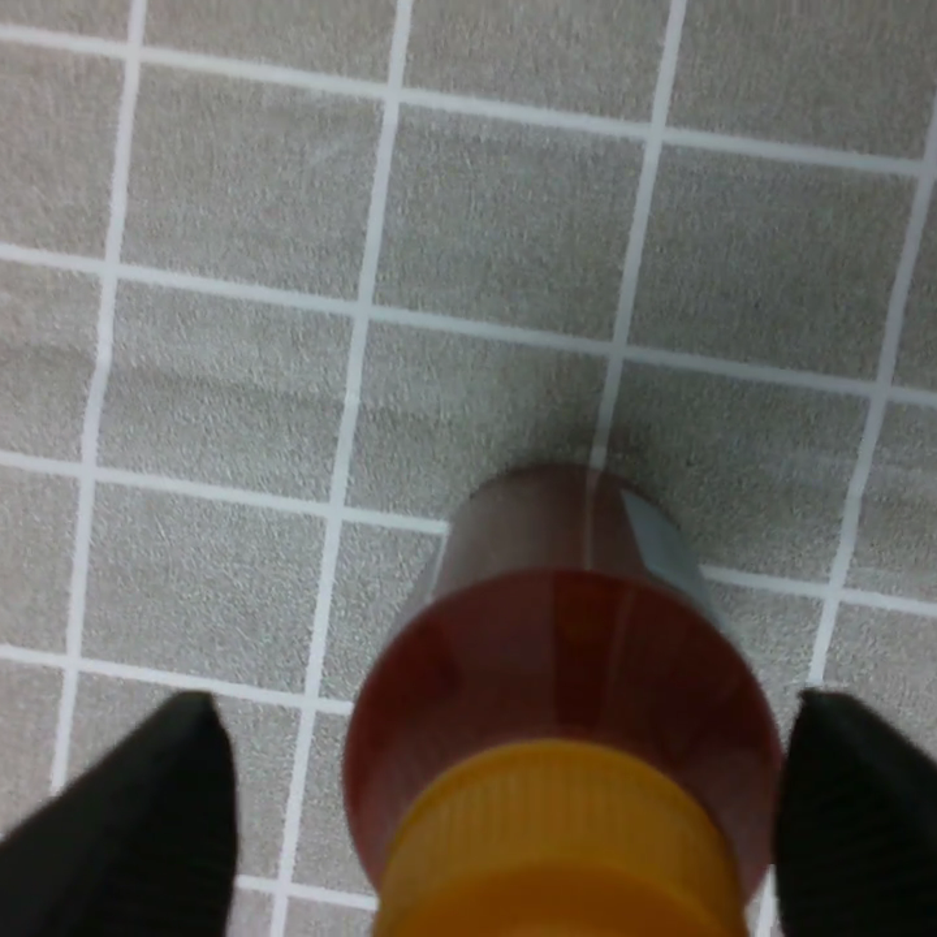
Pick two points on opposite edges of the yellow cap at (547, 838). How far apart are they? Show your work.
Real size ≈ 2.7 cm
Edge pixels: (394, 838), (724, 838)
Size in the image = 724 - 394 = 330 px
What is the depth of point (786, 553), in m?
0.228
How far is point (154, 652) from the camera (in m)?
0.241
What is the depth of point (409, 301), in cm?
22.7
